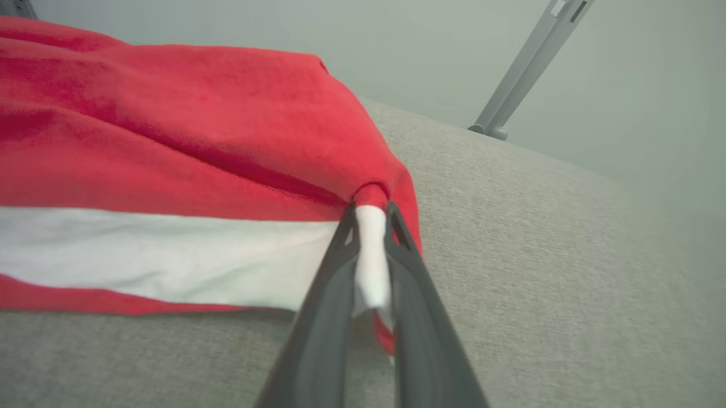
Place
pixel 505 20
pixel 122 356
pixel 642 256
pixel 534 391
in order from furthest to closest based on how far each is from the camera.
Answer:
pixel 505 20 > pixel 642 256 > pixel 534 391 > pixel 122 356

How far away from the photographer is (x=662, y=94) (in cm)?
51.0

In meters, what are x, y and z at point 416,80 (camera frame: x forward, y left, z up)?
(0.533, -0.102, 0.226)

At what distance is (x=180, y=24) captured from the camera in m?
0.466

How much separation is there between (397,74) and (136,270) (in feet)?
1.693

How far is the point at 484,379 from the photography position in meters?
0.119

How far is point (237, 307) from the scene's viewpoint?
0.116m

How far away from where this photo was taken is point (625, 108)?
1.769 feet

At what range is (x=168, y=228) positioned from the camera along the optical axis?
122 mm

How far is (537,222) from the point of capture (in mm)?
206

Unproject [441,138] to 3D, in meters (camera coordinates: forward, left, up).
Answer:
(0.258, -0.073, 0.055)

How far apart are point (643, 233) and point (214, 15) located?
64.5 centimetres

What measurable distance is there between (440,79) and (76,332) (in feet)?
1.882

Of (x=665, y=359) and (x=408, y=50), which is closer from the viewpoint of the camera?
(x=665, y=359)

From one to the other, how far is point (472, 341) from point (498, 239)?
0.247ft

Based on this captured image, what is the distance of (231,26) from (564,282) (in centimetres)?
58.0

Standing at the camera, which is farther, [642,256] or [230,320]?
[642,256]

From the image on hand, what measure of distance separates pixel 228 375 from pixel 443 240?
12.5 centimetres

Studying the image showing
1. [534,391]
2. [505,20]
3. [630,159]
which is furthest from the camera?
[630,159]

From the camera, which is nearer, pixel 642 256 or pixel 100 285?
pixel 100 285

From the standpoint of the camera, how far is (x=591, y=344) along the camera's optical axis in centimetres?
14.7

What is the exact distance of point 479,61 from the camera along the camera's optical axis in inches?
19.68

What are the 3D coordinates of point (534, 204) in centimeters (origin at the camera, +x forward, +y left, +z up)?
(22.0, -13.6, -0.6)
